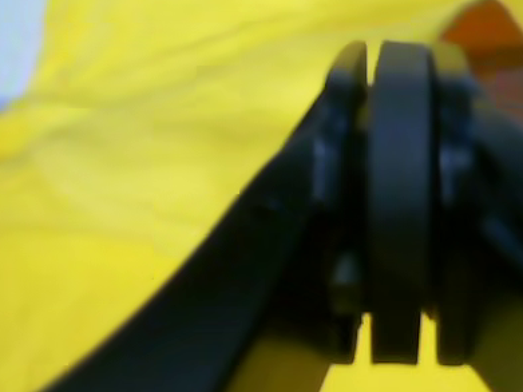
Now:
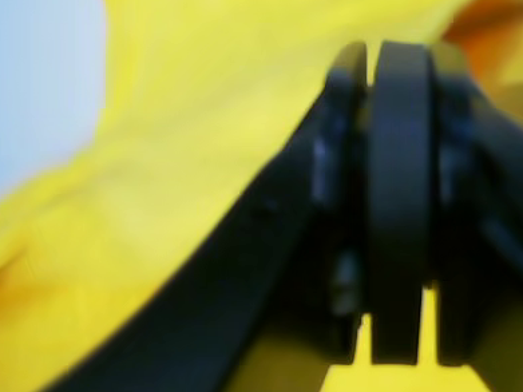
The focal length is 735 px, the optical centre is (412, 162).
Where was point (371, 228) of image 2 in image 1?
on the gripper
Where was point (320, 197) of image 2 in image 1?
on the gripper
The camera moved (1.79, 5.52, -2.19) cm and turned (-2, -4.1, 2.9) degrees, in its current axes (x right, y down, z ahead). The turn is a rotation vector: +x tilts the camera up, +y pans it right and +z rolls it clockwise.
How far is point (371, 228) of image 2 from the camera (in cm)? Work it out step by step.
Same point in image 1: it moves with the camera, so can't triangulate
Depth by eye ≈ 9.1 cm
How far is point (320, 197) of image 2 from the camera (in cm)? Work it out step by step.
Same point in image 1: it moves with the camera, so can't triangulate
Depth by eye ≈ 8.6 cm
